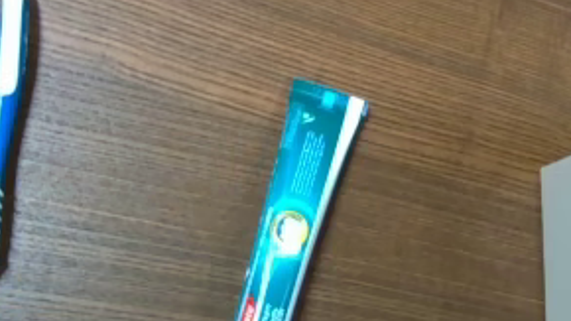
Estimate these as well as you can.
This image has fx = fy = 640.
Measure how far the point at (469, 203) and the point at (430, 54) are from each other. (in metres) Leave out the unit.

0.073

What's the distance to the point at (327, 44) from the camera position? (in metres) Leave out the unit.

0.298

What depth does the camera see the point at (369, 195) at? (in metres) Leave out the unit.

0.284

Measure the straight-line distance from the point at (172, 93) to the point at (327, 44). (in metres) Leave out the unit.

0.072

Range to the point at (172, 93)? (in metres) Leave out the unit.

0.285

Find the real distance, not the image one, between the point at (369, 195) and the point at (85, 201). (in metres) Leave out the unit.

0.116

